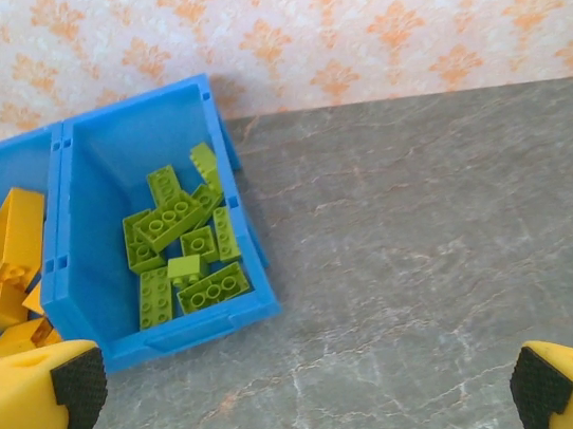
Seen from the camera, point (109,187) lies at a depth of 455 millimeters.
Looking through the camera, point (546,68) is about 472 millimeters away.
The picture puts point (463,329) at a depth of 354 millimeters.
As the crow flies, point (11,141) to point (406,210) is 407 millimeters.
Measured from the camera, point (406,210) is 426 millimeters away.
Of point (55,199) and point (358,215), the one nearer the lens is point (55,199).
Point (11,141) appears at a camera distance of 423 millimeters.
